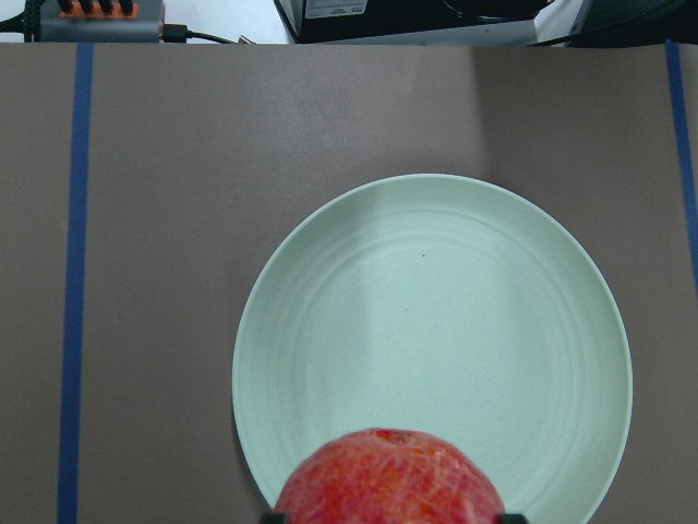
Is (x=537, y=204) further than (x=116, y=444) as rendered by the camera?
Yes

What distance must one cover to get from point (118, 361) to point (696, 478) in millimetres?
370

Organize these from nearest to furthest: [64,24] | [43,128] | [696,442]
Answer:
[43,128] < [696,442] < [64,24]

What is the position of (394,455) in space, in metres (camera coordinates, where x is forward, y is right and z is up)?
(0.146, 0.013, -0.057)

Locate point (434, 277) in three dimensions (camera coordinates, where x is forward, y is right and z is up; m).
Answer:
(0.317, 0.054, -0.011)

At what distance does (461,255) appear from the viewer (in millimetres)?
321

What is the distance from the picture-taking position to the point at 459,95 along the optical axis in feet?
1.14

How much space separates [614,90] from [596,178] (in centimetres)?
7.1

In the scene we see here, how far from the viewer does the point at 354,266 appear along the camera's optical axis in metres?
0.31

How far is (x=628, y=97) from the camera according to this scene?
0.36 metres

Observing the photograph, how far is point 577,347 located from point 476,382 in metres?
0.07

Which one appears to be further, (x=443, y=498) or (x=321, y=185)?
(x=321, y=185)

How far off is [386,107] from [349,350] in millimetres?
163

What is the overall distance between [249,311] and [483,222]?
0.16 metres

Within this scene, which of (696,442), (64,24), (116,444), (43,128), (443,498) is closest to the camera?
(443,498)

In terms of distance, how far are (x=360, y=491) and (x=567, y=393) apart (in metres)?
0.22

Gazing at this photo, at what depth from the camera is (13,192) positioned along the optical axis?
0.971ft

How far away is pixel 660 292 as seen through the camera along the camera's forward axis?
34.3cm

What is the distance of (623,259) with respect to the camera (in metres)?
0.34

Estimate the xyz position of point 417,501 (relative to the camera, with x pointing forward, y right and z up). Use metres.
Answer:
(0.133, 0.018, -0.064)

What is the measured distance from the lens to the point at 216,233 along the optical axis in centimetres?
30.8

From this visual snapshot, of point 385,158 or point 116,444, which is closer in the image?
point 116,444

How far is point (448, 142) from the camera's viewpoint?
33.9 centimetres
